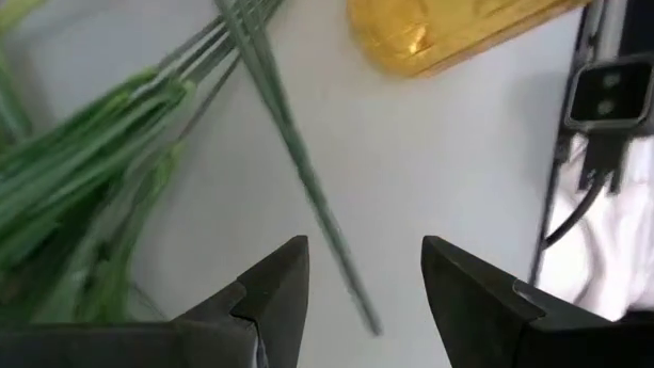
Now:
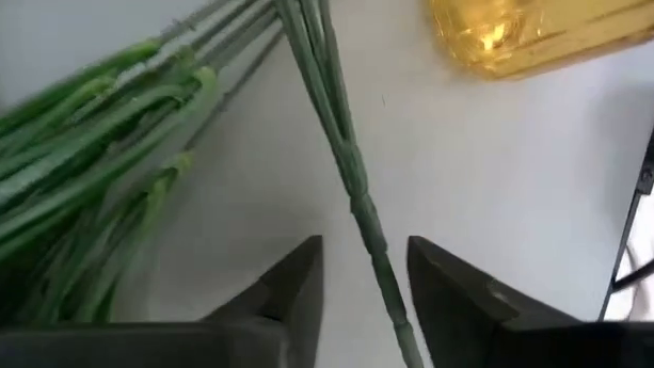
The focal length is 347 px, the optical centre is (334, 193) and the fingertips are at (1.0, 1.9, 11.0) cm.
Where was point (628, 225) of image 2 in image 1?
[553, 191]
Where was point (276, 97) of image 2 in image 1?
[240, 103]
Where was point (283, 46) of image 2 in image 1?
[241, 65]
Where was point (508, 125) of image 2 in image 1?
[432, 112]
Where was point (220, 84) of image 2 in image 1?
[199, 93]
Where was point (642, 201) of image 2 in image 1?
[562, 168]
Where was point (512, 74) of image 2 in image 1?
[428, 68]
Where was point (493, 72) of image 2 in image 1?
[412, 68]
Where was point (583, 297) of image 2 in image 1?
[518, 254]
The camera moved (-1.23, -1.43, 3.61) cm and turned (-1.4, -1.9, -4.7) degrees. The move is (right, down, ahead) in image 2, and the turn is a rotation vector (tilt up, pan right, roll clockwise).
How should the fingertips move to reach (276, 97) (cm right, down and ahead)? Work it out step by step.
In image 1: (240, 103)
Lens distortion: small
Corrected for the turn = (240, 103) rotated by (1.4, 1.9, 4.7) degrees = (260, 88)
Parallax in x = 260 − 276 = -16 px
Pixels from centre = 260 − 334 = -74 px
Depth = (focal length × move right − pixels from centre × move ahead) / parallax = (347 × (-1.23) − (-74) × 3.61) / (-16) = (-426.81 − (-267.14)) / (-16) = -159.67 / (-16) = 10.0 cm
Right of the camera = (x − centre x) × depth / focal length = (276 − 334) × 10.0 / 347 = -1.7 cm
Down from the camera = (y − centre y) × depth / focal length = (97 − 193) × 10.0 / 347 = -2.8 cm
Offset = (right, down, depth) − fingertips = (-1.7, -2.8, 10.0) − (1.0, 1.9, 11.0) = (-2.7, -4.7, -1.0) cm
If I closed now, would that point be between the fingertips? no
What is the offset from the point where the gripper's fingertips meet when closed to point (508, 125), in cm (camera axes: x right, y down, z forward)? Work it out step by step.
In image 1: (432, 112)
Lens distortion: small
Corrected for the turn = (432, 112) rotated by (1.4, 1.9, 4.7) degrees = (452, 111)
Parallax in x = 452 − 508 = -56 px
Pixels from centre = 452 − 334 = 118 px
Depth = (focal length × move right − pixels from centre × move ahead) / parallax = (347 × (-1.23) − 118 × 3.61) / (-56) = (-426.81 − 425.98) / (-56) = -852.79 / (-56) = 15.2 cm
Right of the camera = (x − centre x) × depth / focal length = (508 − 334) × 15.2 / 347 = 7.6 cm
Down from the camera = (y − centre y) × depth / focal length = (125 − 193) × 15.2 / 347 = -3.0 cm
Offset = (right, down, depth) − fingertips = (7.6, -3.0, 15.2) − (1.0, 1.9, 11.0) = (6.6, -4.9, 4.2) cm
If I closed now, would that point be between the fingertips? no
